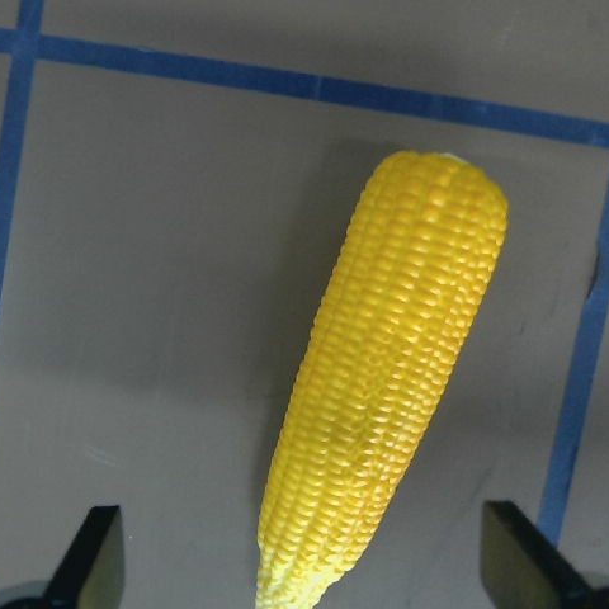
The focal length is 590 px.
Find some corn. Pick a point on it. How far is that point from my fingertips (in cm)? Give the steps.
Where the fingertips would meet: pixel (296, 517), depth ≈ 16.0 cm
Corn: pixel (420, 250), depth ≈ 18.4 cm
Forward = object depth - fingertip depth = 18.4 - 16.0 = 2.4 cm
Right of the fingertips ≈ 4.1 cm
Down from the fingertips ≈ -7.5 cm
Distance = √(forward² + right² + down²) = √(2.4² + 4.1² + (-7.5)²) = 8.9 cm
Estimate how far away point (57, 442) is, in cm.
23.9
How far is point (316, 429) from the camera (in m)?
0.195
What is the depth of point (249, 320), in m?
0.233
